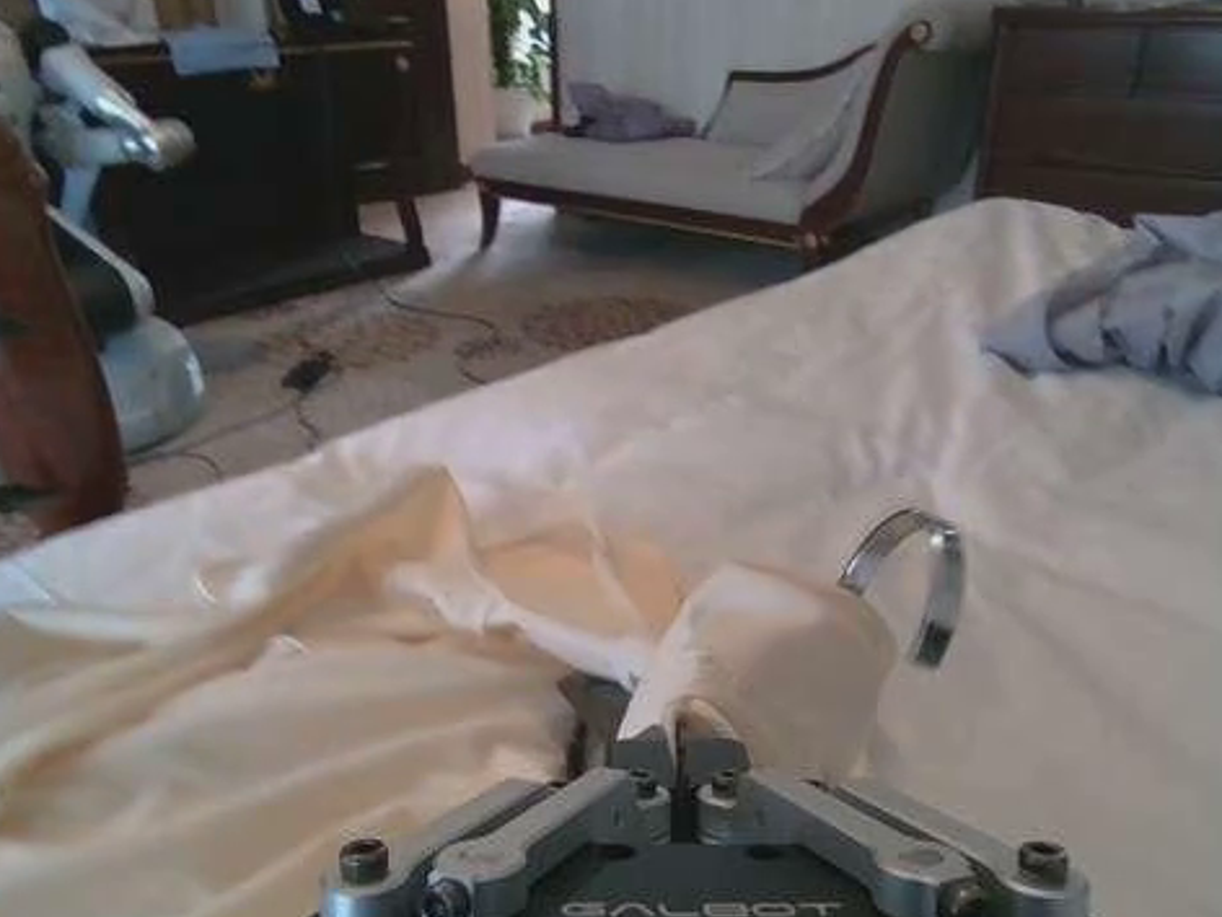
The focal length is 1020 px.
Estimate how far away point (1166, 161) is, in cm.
253.7
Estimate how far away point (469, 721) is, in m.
0.484
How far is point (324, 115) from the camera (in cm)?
332.1
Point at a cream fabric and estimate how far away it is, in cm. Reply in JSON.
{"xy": [1194, 685], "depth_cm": 51.5}
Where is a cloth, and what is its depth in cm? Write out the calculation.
Pixel: (609, 115)
Edge pixels: (575, 108), (695, 128)
Span in pixels = √((695 - 575)² + (128 - 108)²) = 122 px
Actual span ≈ 46.5 cm
Distance = focal length · actual span / span in pixels = 1020 · 46.5 / 122 = 388.8 cm
